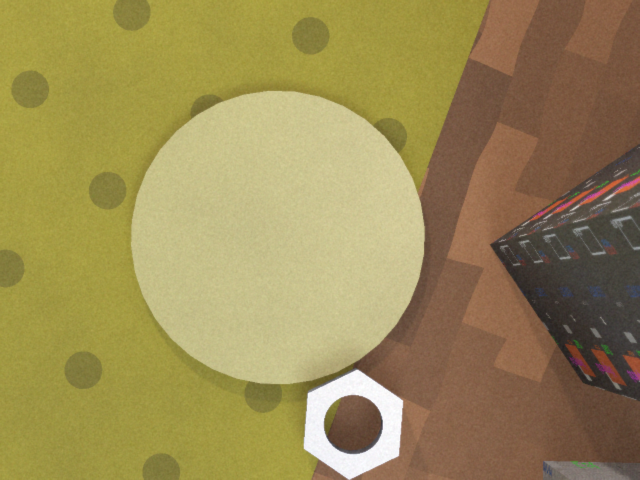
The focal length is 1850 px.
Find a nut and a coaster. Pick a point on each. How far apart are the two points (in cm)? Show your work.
Nut: at (362, 456), depth ≈ 62.4 cm
Coaster: at (277, 237), depth ≈ 63.9 cm
Offset in the image plane ≈ 7.9 cm
Depth offset = 63.9 - 62.4 = 1.5 cm
Distance = √(offset in the image plane² + depth offset²) = √(7.9² + 1.5²) = 8.0 cm
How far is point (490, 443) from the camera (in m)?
0.64
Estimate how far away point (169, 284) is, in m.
0.64
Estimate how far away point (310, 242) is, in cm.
63.9
